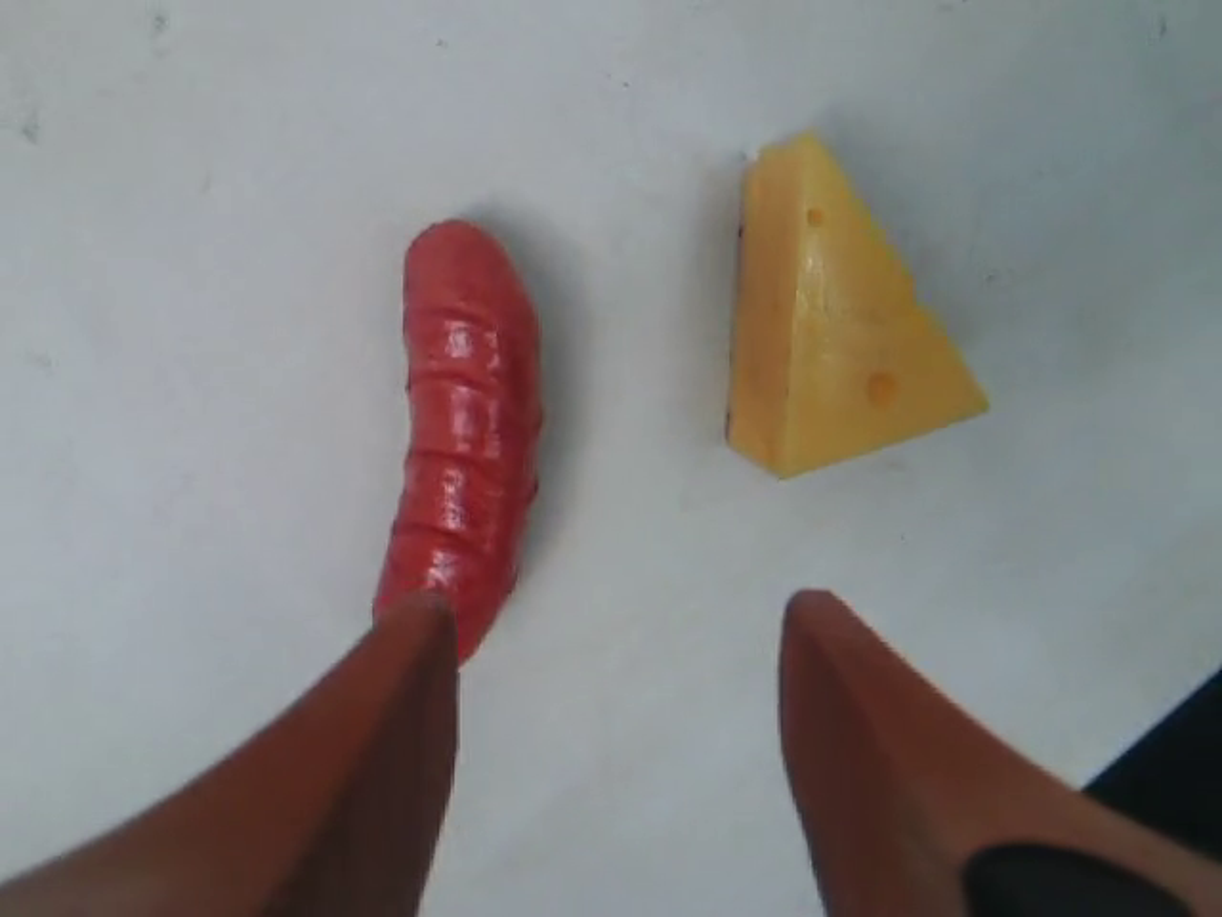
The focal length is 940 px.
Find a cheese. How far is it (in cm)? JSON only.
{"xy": [846, 371], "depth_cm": 19.1}
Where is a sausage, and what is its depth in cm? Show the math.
Pixel: (468, 314)
Endpoints: (412, 436), (536, 447)
Apparent span = √((536 − 412)² + (447 − 436)²) = 124 px
Actual span ≈ 2.4 cm
Distance from the camera = focal length × actual span ÷ apparent span = 940 × 2.4 ÷ 124 = 18.2 cm
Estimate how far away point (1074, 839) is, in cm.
6.7
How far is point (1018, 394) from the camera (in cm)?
24.3
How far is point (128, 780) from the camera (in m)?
0.20
